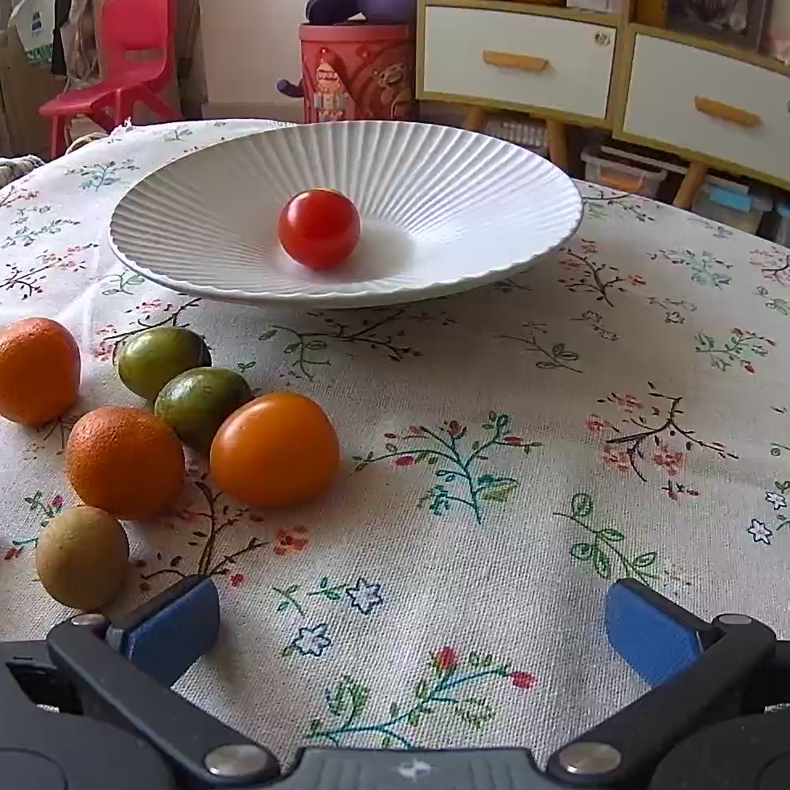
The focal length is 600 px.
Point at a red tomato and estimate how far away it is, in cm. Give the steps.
Location: (318, 229)
Opposite edges: (277, 230), (360, 230)
Size in pixels = 360 - 277 = 83 px
True size ~ 3.6 cm
Distance = focal length * true size / size in pixels = 600 * 3.6 / 83 = 26.0 cm
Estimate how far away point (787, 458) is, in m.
0.19
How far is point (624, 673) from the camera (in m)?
0.14
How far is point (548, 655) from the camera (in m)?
0.14
